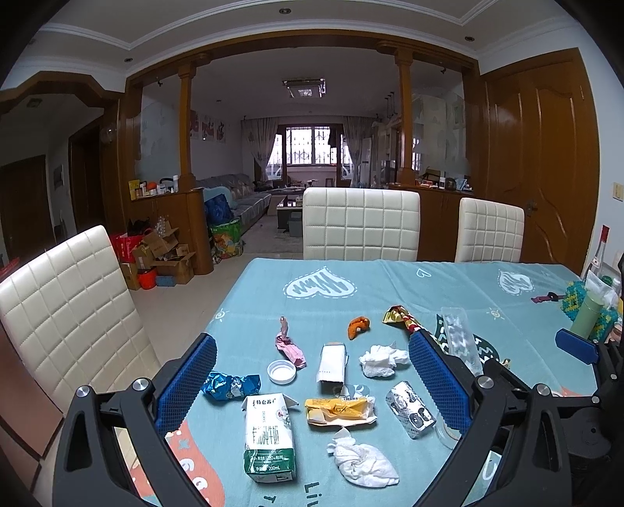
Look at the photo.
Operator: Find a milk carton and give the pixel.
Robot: <269, 440>
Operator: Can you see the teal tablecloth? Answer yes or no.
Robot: yes
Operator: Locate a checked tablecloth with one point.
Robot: I don't see a checked tablecloth.
